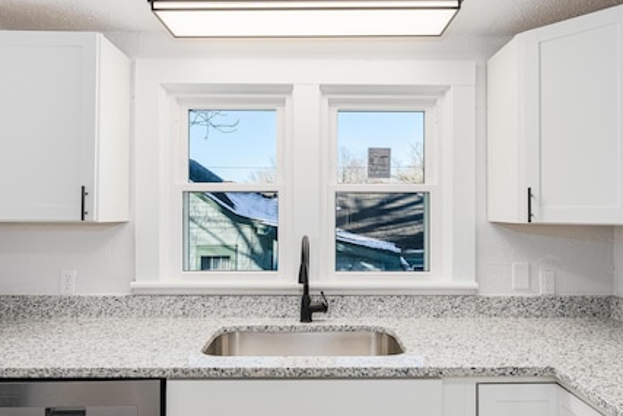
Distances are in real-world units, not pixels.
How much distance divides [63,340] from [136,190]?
2.39 feet

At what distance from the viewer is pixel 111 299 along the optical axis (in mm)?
2249

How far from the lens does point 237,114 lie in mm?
2378

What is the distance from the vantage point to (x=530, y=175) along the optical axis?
1935 mm

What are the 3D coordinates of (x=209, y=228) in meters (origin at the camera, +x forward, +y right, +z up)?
(2.38, -0.51, -0.10)

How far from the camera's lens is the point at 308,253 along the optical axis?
2.15 m

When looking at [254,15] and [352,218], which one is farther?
[352,218]

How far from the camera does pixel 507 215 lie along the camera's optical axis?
2068 mm

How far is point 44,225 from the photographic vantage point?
2251mm

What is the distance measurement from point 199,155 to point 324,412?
1361mm

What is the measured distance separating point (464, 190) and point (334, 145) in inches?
25.7

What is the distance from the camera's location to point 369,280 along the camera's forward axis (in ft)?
7.65

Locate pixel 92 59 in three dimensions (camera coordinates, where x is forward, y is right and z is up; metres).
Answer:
(1.92, -0.88, 0.60)

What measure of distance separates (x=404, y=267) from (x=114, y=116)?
4.99ft

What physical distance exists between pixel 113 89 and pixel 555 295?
7.27 feet

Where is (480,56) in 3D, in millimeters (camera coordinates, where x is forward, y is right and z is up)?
(2282, 805, 721)

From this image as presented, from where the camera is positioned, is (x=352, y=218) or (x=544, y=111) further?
(x=352, y=218)

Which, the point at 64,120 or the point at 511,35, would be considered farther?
the point at 511,35

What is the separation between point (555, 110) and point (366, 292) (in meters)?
1.11

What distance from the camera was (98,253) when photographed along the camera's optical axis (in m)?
2.27

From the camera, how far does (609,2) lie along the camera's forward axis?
1956 mm
